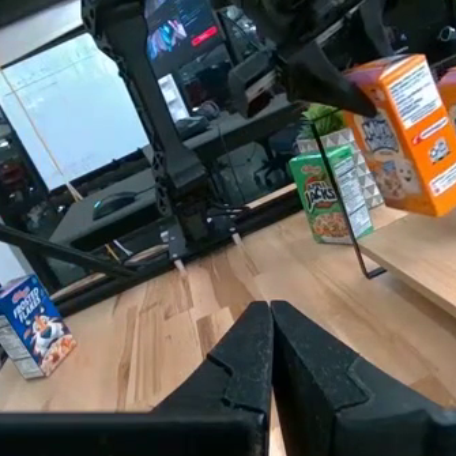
Estimate the camera's range to the blue cereal box at column 19, row 311. Give it in centimetres. Tell me briefly.
Answer: Looks like 57.0 cm.
How long would the blue cereal box at column 19, row 311 be if I held it up to a ruler? Give it in centimetres. Tell me briefly.
Answer: Around 12.7 cm long.
